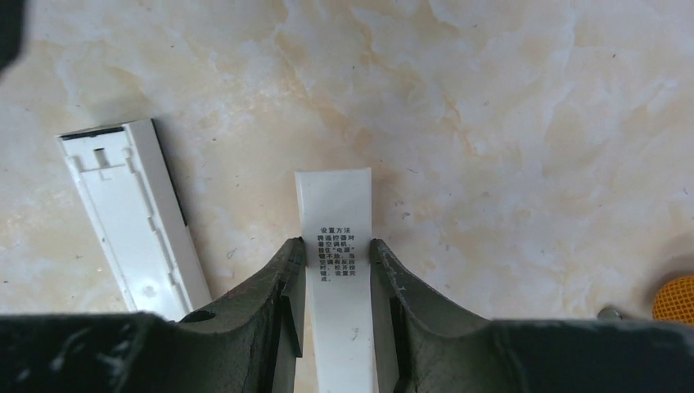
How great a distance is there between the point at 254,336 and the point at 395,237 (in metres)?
0.12

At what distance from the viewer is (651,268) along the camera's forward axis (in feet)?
0.60

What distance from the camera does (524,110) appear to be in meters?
0.16

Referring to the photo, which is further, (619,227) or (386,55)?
(619,227)

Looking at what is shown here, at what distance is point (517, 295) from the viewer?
18.7cm

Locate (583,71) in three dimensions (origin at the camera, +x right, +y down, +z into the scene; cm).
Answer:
(10.2, -5.5, 15.1)

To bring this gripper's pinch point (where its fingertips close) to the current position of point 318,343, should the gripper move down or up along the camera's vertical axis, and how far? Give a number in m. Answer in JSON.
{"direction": "down", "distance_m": 0.047}

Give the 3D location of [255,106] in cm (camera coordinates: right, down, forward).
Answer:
(-4.0, -4.0, 15.3)

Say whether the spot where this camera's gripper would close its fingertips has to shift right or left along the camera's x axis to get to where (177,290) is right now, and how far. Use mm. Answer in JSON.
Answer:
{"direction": "left", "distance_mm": 71}

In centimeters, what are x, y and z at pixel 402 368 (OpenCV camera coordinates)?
(1.0, 3.2, 6.7)

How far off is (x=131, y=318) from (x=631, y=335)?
0.05 meters

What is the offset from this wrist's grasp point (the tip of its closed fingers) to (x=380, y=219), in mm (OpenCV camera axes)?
(20, -11, 22)

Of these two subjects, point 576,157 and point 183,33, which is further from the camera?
point 576,157

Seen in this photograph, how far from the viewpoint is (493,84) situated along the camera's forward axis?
15.2cm

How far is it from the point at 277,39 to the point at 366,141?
0.06 metres

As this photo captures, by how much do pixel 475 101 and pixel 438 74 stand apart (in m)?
0.02

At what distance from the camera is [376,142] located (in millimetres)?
159

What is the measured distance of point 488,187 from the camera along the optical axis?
16.7 cm

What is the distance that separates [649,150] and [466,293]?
0.11 metres

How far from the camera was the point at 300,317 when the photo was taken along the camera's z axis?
11.6 centimetres

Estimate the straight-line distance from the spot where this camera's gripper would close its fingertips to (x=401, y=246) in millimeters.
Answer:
41

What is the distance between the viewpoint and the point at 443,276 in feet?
0.60

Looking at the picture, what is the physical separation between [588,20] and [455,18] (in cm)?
5.6

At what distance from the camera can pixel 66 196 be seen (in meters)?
0.16

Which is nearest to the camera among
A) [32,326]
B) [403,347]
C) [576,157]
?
[32,326]

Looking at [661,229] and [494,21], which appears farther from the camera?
[661,229]

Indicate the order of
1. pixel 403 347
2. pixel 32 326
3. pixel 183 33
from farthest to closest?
pixel 183 33, pixel 403 347, pixel 32 326
